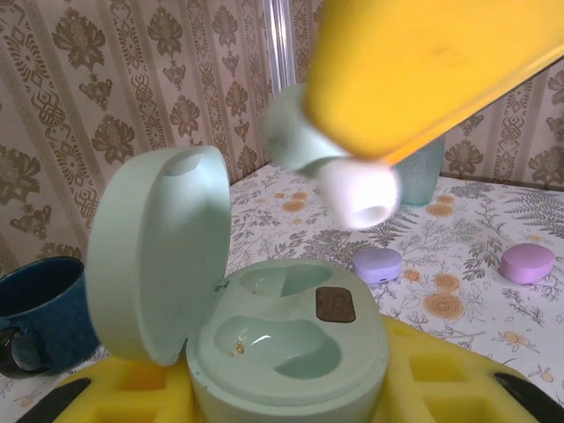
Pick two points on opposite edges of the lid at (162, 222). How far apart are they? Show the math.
Physical span ≈ 3.6 cm
Edge pixels: (141, 359), (174, 149)
Span in pixels = √((174 - 141)² + (359 - 149)²) = 213 px
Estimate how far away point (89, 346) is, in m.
0.349
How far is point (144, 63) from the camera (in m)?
0.527
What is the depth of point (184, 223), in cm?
8.1
